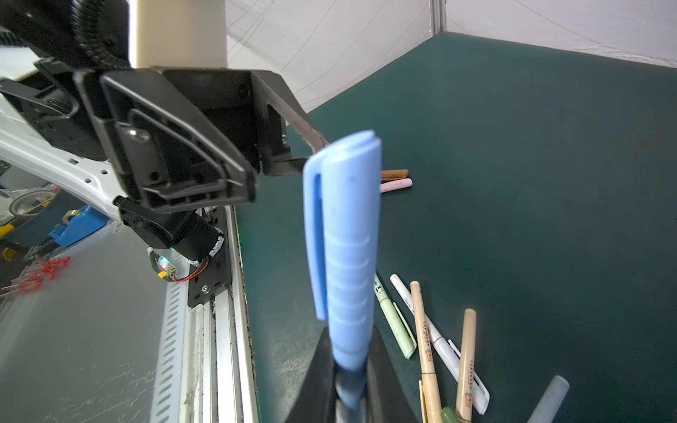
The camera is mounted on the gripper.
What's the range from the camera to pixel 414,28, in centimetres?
Approx. 70.9 centimetres
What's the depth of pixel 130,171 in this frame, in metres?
Approx. 0.127 metres
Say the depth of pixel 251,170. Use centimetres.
Approx. 9.8 centimetres
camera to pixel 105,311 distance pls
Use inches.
Approx. 16.9 inches
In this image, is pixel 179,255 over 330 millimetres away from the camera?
Yes
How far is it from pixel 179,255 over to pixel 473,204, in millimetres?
Approx. 494 millimetres
